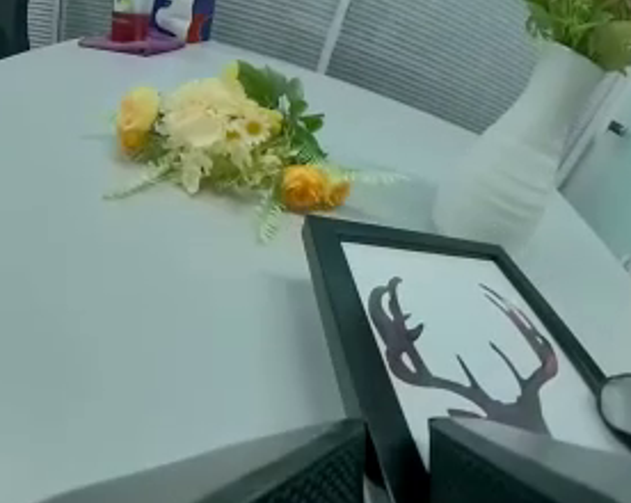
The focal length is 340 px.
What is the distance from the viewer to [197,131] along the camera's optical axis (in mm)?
252

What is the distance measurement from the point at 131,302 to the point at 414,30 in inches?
48.24

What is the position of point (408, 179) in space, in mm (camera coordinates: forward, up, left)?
(414, 91, -114)

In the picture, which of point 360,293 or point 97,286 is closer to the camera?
point 360,293

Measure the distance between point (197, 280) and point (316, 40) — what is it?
1146mm

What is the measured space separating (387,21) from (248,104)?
1.02 m

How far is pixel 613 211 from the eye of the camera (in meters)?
1.58

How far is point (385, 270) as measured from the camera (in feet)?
0.55

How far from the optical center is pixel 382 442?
110 millimetres

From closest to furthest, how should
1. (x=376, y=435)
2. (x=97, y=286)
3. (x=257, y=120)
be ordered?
(x=376, y=435), (x=97, y=286), (x=257, y=120)

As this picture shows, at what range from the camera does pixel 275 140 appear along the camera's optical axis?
30.0 centimetres

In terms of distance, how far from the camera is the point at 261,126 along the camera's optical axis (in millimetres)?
277

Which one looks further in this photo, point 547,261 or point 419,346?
point 547,261

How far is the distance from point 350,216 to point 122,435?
241mm

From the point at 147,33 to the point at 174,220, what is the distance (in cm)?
53.2

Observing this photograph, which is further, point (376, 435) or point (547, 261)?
point (547, 261)

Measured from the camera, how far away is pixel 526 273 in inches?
12.54

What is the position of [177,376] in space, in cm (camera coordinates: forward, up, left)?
(16.3, -6.0, 6.8)

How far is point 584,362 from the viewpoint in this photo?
0.14 m

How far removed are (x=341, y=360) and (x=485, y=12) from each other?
4.322 feet

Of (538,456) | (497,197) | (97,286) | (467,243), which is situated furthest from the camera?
(497,197)

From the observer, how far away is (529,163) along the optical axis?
0.770ft

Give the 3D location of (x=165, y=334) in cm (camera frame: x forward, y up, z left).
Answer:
(17.8, -4.3, 7.9)
